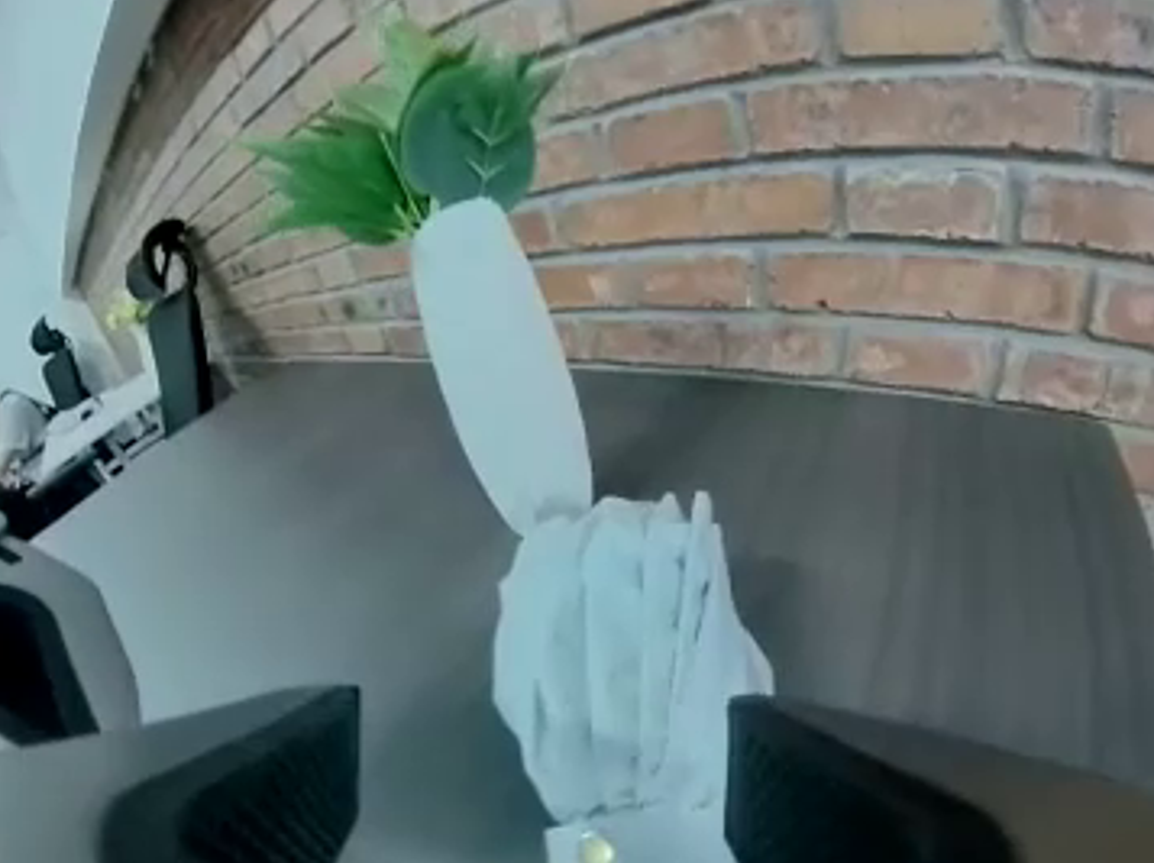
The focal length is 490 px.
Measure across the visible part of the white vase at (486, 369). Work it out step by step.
Physical span: about 7.2 cm
Opposite edges: (439, 386), (558, 345)
Span in the image = sqrt((558 - 439)^2 + (386 - 345)^2) = 126 px
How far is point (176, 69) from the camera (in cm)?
61.6
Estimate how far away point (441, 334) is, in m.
0.26
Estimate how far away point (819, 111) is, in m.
0.26
